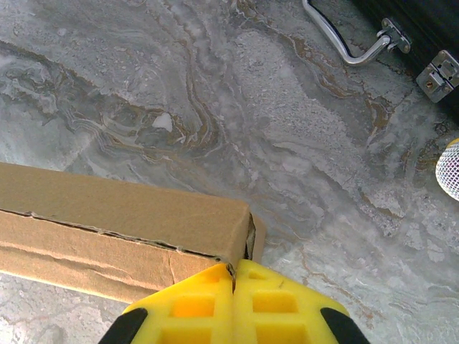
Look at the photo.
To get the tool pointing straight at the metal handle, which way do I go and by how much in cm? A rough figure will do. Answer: right by 13 cm, up by 7 cm
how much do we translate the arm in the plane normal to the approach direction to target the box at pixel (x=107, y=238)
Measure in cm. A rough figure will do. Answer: left by 4 cm, up by 2 cm
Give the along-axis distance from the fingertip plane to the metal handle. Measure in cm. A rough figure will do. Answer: about 18 cm
